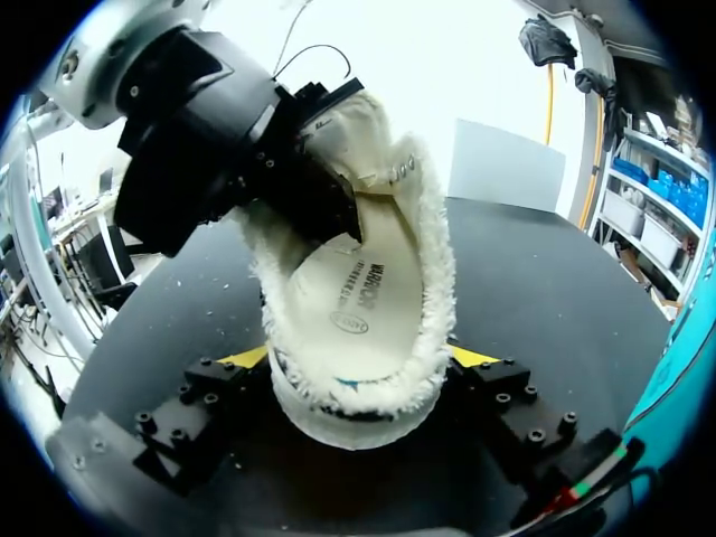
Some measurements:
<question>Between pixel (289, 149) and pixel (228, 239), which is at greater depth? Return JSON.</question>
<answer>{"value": "pixel (228, 239)"}</answer>
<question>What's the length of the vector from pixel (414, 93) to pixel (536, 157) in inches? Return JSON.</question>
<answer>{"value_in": 10.6}</answer>
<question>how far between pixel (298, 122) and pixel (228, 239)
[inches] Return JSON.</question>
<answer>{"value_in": 6.9}</answer>
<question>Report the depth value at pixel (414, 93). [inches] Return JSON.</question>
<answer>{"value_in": 14.2}</answer>
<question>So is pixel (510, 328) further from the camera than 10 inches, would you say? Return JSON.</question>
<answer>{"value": false}</answer>
